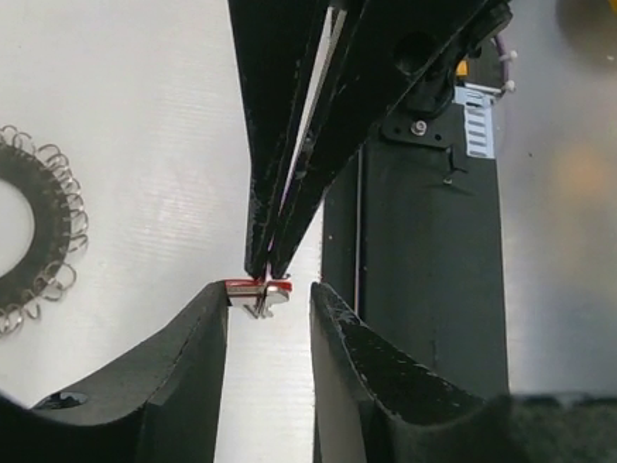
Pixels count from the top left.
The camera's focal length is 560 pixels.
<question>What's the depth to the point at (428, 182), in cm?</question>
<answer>50.9</answer>
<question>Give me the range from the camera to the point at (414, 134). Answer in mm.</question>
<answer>514</answer>
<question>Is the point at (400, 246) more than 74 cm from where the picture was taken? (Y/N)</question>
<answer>N</answer>
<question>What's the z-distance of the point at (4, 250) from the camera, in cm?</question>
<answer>39.4</answer>
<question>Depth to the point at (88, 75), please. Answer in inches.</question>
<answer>17.7</answer>
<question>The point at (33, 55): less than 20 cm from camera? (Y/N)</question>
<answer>N</answer>
